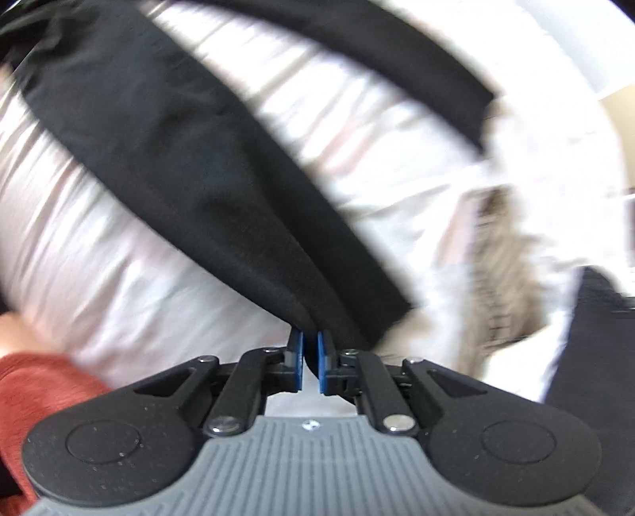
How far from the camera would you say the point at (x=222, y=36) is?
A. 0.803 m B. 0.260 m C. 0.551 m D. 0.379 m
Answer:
B
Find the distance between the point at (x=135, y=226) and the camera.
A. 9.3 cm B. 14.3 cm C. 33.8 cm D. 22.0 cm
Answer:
D
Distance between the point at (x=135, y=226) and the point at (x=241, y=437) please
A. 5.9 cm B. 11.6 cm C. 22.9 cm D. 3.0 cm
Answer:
C
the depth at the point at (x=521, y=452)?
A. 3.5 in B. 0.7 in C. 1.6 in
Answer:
C
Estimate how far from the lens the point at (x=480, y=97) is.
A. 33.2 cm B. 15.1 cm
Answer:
A
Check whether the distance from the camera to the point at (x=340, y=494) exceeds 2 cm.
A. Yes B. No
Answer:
A
